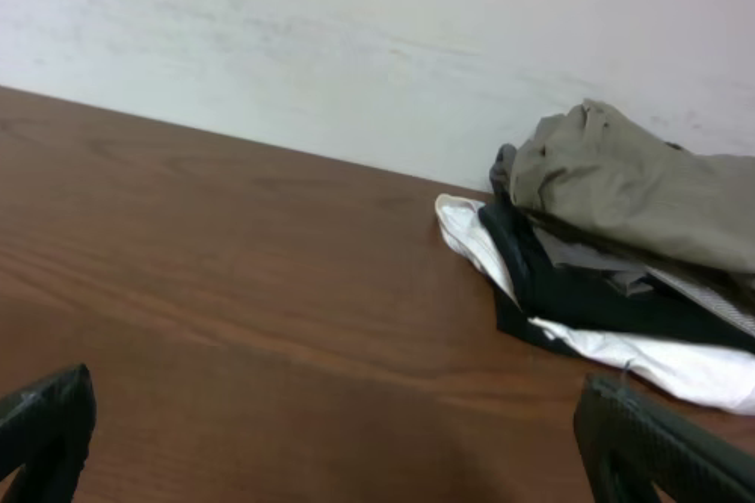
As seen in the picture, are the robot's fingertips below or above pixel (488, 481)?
above

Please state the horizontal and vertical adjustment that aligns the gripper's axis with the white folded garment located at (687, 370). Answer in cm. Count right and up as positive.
25.2, -16.6

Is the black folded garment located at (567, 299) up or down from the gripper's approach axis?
down

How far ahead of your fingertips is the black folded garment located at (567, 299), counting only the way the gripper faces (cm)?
23.3

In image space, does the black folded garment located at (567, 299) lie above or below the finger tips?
above

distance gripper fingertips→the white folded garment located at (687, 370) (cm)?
36.5

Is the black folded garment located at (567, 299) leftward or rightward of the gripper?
right

